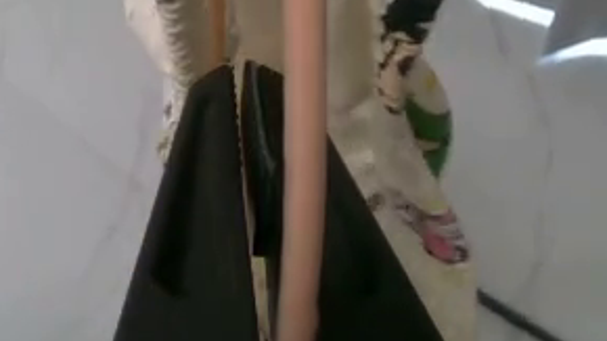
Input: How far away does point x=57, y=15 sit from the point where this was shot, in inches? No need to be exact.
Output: 61 inches.
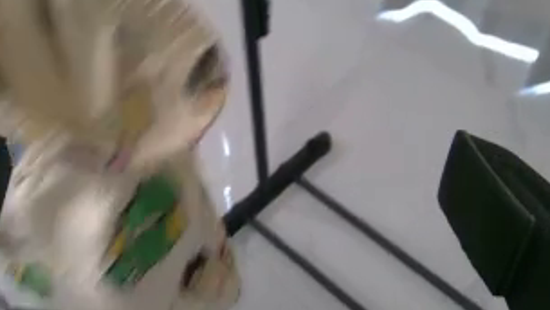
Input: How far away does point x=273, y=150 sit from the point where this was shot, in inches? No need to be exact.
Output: 53 inches.
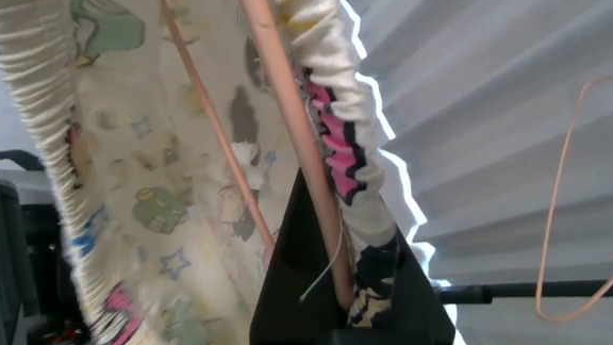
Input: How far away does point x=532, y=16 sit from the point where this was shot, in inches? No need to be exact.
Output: 43 inches.
